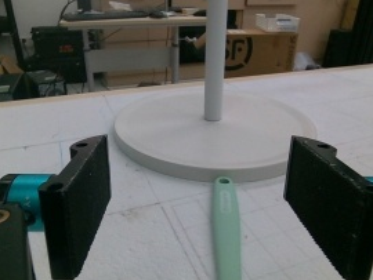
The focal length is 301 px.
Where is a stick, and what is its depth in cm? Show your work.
Position in the image: (229, 240)
Edges: (213, 243), (240, 241)
Apparent span = √((240 - 213)² + (243 - 241)²) = 27 px
True span ≈ 1.6 cm
Depth = focal length × true span / apparent span = 301 × 1.6 / 27 = 17.8 cm
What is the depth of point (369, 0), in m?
1.32
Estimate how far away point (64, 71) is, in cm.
256.7
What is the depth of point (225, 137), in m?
0.29
